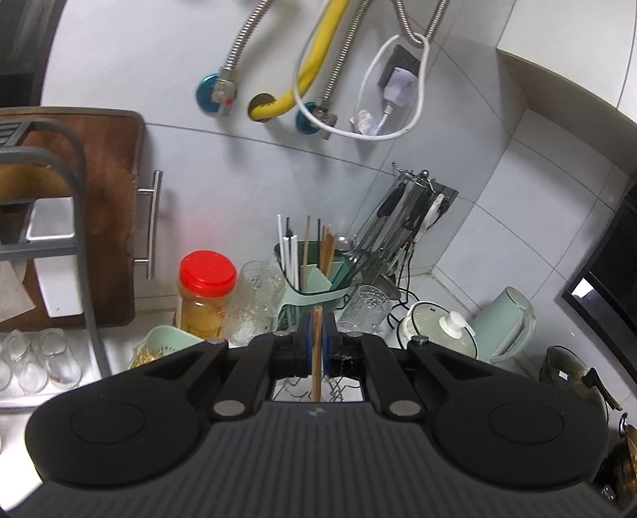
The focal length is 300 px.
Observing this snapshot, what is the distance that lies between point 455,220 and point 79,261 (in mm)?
1088

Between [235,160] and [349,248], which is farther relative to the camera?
[349,248]

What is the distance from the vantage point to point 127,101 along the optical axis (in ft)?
0.89

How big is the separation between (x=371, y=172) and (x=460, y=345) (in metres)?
0.39

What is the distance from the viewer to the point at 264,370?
0.256ft

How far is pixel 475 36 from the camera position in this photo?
0.48m

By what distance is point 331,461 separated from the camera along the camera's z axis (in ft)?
0.15

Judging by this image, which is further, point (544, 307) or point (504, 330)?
point (544, 307)

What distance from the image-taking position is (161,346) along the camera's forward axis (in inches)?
16.21

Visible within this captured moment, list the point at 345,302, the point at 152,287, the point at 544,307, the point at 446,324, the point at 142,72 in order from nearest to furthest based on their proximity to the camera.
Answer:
the point at 142,72 → the point at 152,287 → the point at 446,324 → the point at 345,302 → the point at 544,307

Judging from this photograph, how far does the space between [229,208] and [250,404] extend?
1.422 feet

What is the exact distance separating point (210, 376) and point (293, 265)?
40.1cm

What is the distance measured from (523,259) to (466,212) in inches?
11.37

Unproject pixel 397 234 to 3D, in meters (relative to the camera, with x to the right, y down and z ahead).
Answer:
(0.172, -0.036, 0.630)

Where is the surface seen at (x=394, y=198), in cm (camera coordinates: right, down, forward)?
(15.7, -10.8, 59.4)

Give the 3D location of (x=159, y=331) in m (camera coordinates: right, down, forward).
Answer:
(-0.250, 0.126, 0.411)

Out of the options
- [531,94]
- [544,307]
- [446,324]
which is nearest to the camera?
[446,324]

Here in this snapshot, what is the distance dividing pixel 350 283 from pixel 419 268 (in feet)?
1.86

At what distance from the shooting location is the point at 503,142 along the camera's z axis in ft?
2.85

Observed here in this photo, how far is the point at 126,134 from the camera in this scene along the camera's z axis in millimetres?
279

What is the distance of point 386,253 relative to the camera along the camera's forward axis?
2.190 feet

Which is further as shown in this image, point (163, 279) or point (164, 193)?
point (163, 279)

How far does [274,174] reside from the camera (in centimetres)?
47.1
